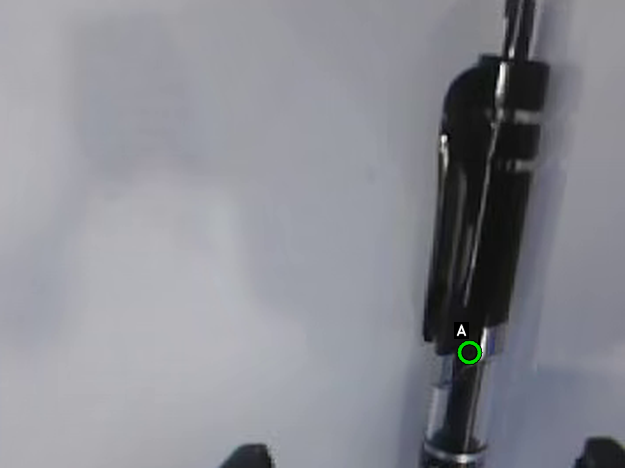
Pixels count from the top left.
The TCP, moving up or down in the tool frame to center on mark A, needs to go 4 mm up.
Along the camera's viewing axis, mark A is 144 mm out.
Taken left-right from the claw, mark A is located 9 mm right.
